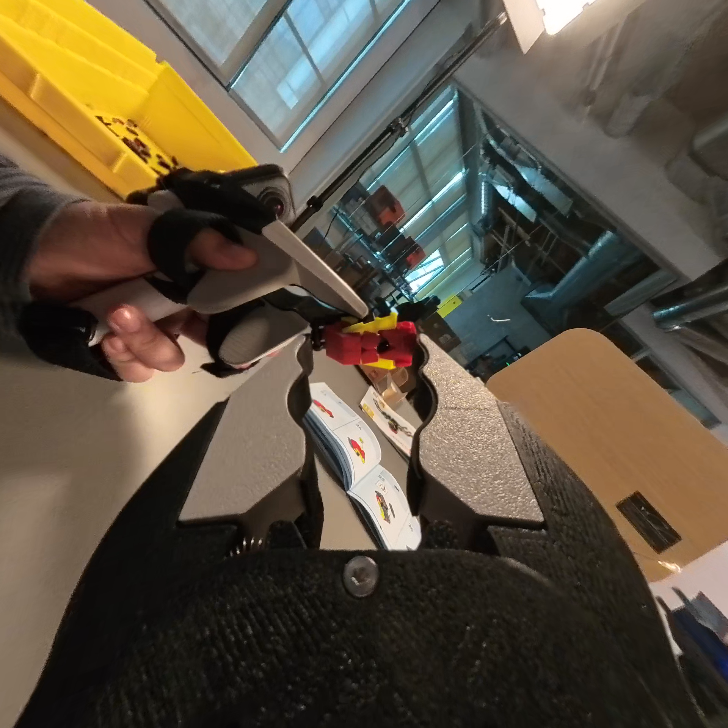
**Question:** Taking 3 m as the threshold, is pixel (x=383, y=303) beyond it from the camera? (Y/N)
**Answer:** Y

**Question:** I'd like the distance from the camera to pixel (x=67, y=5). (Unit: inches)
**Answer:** 12.2 in

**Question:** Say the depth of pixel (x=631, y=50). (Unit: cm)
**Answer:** 185.4 cm

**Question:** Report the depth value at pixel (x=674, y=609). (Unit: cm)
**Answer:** 189.1 cm

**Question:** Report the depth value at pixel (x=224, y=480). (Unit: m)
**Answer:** 0.070 m

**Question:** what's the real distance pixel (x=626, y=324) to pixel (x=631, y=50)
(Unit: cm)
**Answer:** 230.9 cm

